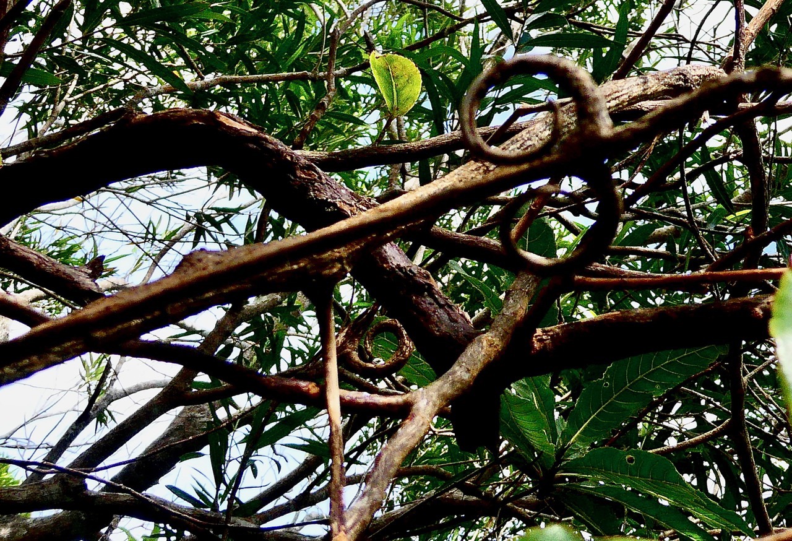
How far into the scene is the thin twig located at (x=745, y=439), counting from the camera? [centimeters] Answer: It's about 64.5cm away.
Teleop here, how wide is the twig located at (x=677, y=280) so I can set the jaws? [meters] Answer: That'd be about 0.007m.
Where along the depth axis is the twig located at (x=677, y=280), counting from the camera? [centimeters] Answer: Maybe 49.6cm.
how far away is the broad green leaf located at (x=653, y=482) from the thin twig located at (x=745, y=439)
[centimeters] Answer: Looks like 8.2cm.
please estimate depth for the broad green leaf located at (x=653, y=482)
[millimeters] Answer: Its depth is about 631mm.
